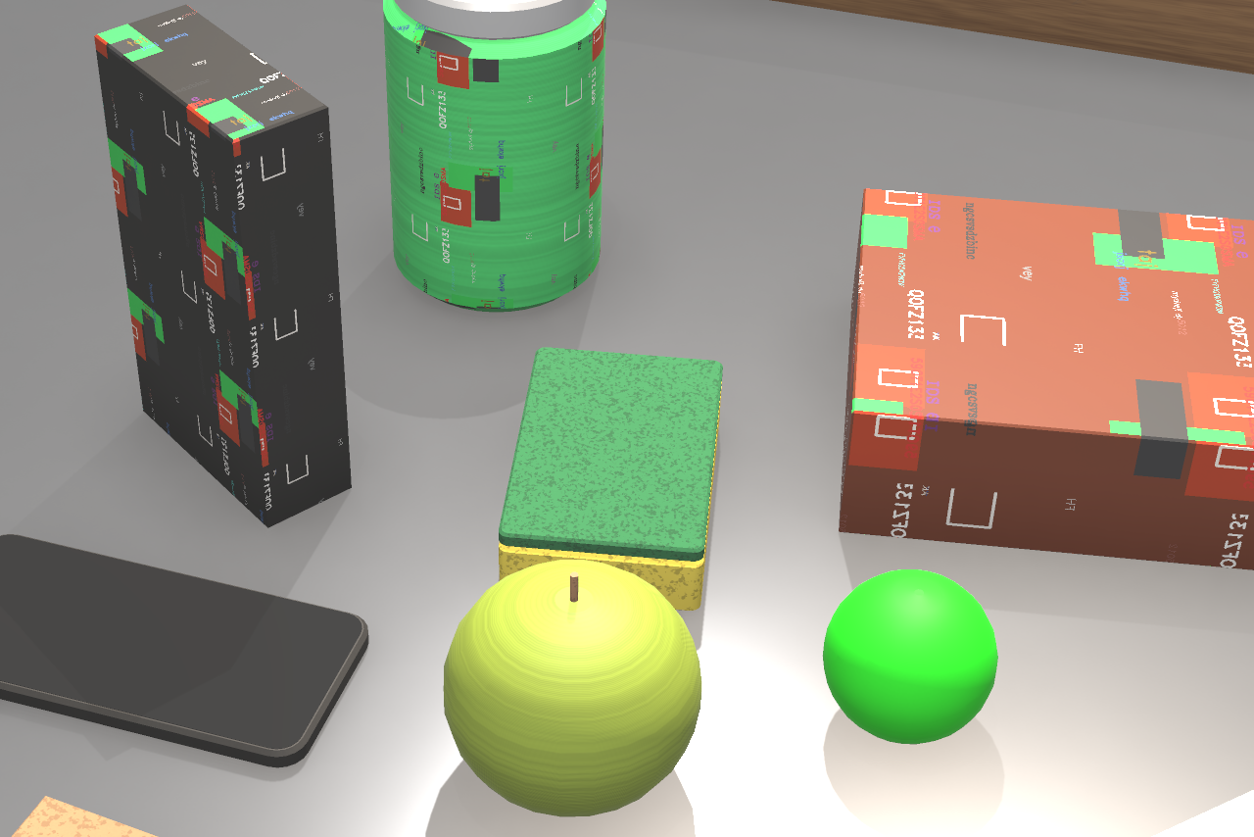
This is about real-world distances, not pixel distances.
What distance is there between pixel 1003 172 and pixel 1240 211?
4.15 inches

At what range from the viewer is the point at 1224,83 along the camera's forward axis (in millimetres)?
1110

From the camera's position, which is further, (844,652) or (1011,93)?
(1011,93)

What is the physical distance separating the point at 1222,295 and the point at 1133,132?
0.716ft

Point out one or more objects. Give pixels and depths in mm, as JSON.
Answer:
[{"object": "ball", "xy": [910, 657], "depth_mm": 728}]

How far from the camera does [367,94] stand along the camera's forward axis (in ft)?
3.546

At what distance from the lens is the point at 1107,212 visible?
0.915 metres

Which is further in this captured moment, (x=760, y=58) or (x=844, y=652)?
(x=760, y=58)

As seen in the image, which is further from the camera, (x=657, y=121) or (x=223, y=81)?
(x=657, y=121)

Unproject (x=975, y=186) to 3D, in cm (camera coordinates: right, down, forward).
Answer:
(15.6, -10.3, 103.3)

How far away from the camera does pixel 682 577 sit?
80.0 centimetres

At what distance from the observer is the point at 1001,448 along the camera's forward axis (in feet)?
2.669

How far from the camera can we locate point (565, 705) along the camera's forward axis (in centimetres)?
68.8

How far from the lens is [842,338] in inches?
37.02

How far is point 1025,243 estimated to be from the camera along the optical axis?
896 millimetres

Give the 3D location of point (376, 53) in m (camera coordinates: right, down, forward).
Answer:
(-0.120, -0.175, 1.111)

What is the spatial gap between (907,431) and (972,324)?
6.3 centimetres

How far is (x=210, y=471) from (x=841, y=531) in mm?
235
